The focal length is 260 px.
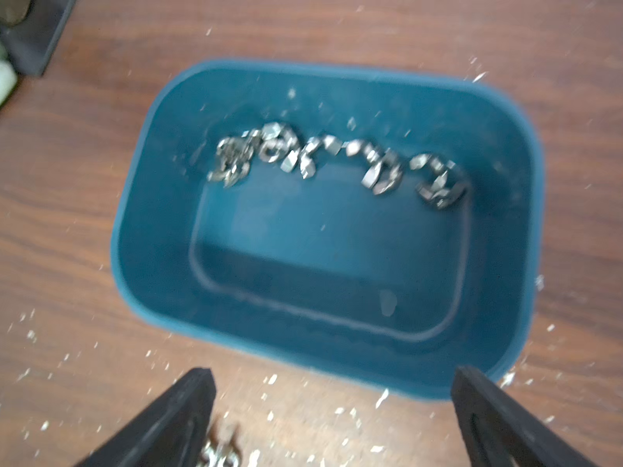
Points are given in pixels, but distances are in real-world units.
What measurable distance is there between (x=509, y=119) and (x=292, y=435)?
24.5cm

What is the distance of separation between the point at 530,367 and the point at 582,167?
5.90 inches

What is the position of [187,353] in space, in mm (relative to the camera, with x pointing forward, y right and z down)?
(224, -104, 94)

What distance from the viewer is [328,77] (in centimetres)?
16.8

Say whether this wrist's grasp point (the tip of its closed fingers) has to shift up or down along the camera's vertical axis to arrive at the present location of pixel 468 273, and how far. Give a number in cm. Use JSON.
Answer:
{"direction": "up", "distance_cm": 2.4}

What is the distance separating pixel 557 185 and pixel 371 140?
0.148m

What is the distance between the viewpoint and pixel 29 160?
29.9 centimetres

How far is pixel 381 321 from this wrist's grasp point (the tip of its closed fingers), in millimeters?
115

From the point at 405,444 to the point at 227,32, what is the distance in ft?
1.282

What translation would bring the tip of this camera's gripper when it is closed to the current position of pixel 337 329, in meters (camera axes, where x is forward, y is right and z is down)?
(0.104, 0.016, 0.017)

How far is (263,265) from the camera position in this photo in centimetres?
22.3

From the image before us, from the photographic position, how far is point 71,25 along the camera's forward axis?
33.0 cm

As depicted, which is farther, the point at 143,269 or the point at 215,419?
the point at 215,419

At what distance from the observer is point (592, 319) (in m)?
0.177

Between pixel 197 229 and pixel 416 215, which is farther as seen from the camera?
pixel 197 229

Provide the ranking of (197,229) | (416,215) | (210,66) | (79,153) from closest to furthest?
1. (210,66)
2. (416,215)
3. (197,229)
4. (79,153)

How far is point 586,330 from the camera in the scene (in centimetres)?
17.6

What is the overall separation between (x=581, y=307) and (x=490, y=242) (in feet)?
0.282

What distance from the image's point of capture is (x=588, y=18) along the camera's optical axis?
218 millimetres

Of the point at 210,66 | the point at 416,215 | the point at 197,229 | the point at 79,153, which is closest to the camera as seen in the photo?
the point at 210,66

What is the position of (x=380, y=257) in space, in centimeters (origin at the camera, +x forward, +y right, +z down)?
(20.7, 5.6, 1.8)

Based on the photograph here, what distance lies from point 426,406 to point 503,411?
0.466 ft

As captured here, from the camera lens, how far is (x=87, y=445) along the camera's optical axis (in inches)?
8.86

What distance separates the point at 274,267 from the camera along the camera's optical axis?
22.1 centimetres

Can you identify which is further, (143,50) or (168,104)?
(143,50)

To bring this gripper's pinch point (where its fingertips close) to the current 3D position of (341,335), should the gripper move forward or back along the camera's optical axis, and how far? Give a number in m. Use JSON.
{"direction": "forward", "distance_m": 0.099}

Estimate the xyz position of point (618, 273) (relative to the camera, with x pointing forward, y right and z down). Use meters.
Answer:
(0.179, 0.221, 0.027)
